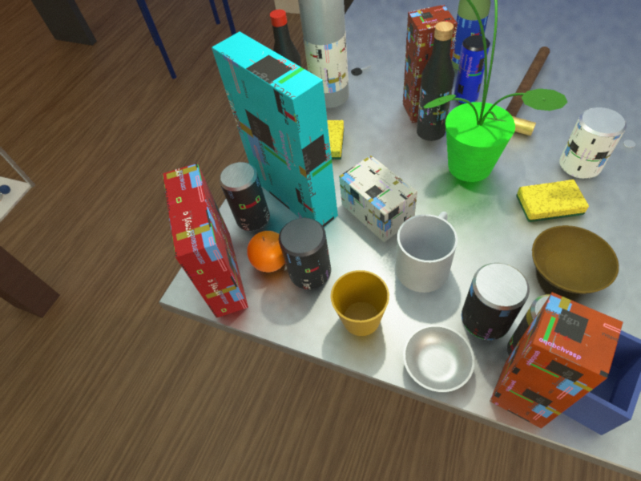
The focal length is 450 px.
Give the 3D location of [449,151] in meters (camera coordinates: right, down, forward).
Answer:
(0.239, -0.166, 0.833)

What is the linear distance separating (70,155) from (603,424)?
2.301 metres

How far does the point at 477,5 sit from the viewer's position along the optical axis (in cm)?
93.2

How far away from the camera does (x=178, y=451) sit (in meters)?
1.326

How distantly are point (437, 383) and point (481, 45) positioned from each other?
65.2cm

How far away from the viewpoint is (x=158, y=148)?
6.912ft

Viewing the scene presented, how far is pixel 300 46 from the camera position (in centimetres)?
247.0

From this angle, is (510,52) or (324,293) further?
(510,52)

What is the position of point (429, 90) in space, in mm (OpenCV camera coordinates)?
(203, -281, 839)

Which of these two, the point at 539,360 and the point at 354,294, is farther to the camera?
the point at 354,294

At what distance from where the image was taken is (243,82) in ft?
2.189

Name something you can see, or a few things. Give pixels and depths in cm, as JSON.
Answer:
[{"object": "can", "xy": [470, 68], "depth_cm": 91.2}, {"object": "cup", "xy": [360, 301], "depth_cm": 73.2}]

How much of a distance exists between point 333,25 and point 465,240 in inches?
19.12

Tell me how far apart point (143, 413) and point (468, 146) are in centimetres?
124.2

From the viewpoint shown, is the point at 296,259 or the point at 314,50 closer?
the point at 296,259

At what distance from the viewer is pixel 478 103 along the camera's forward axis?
0.827 m

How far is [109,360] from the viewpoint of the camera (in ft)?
4.973

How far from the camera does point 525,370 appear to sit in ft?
1.664
